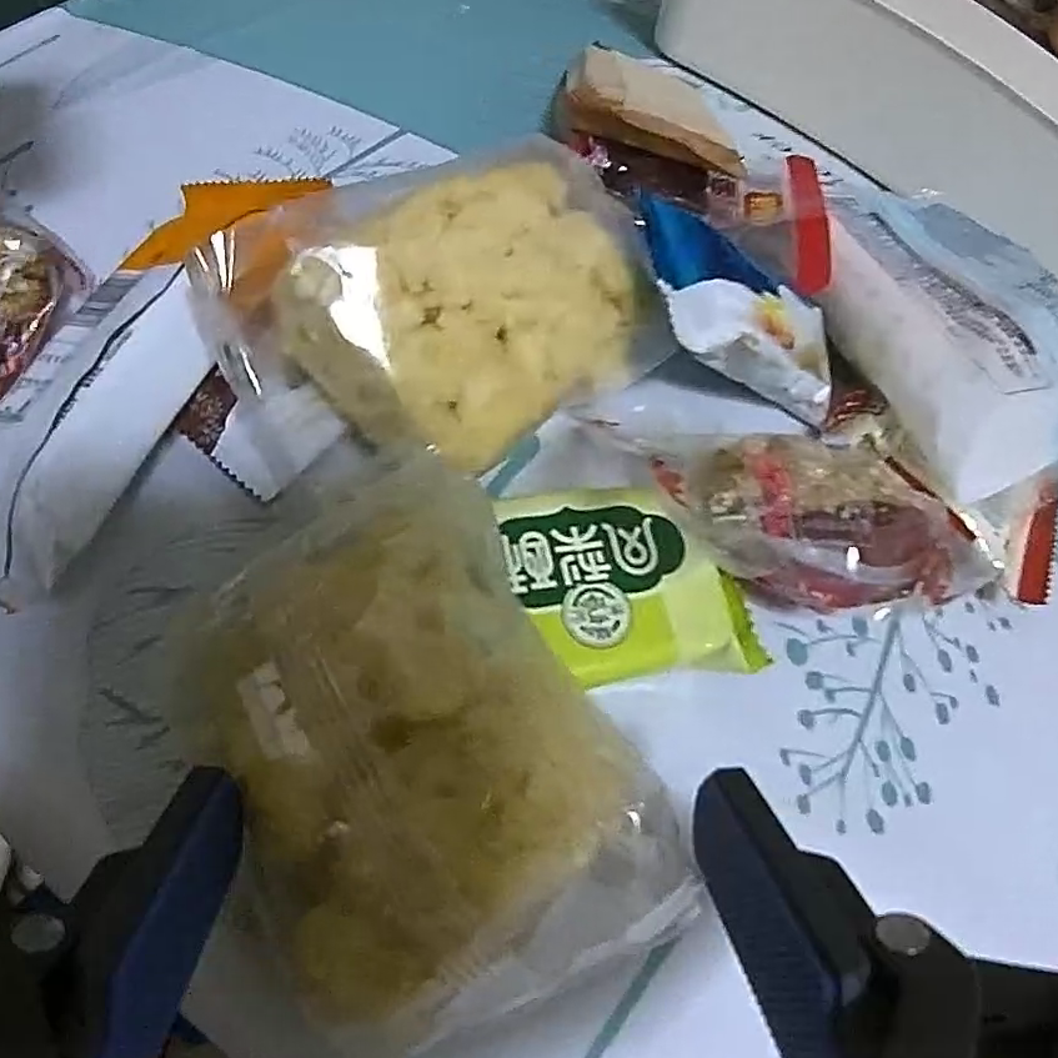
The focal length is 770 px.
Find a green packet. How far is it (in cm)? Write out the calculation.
Position in the image: (620, 582)
Edges: (620, 488), (641, 678)
Size in the image = sqrt((641 - 620)^2 + (678 - 488)^2) = 191 px
True size ≈ 3.9 cm
Depth = focal length * true size / size in the image = 770 * 3.9 / 191 = 15.7 cm
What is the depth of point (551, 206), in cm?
15.9
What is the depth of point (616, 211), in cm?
16.8
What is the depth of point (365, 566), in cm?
12.1
